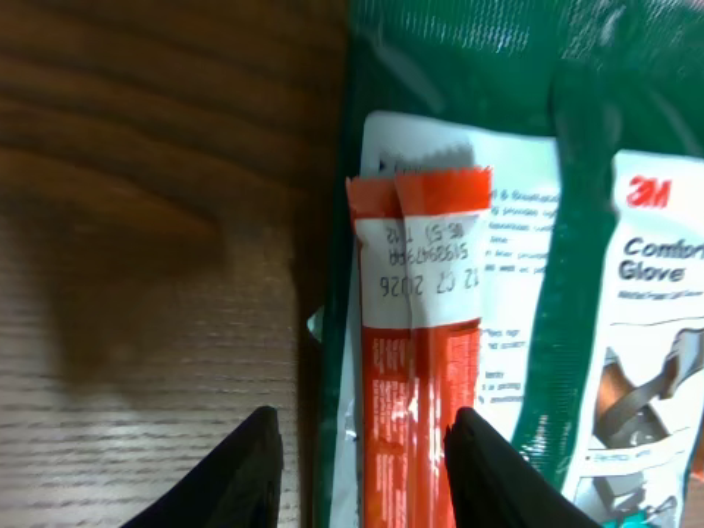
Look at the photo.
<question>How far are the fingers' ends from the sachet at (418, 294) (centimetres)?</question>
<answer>3.2 cm.</answer>
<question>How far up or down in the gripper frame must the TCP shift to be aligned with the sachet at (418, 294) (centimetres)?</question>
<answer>Up 2.1 cm.</answer>
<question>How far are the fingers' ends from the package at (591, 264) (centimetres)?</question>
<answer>7.2 cm.</answer>
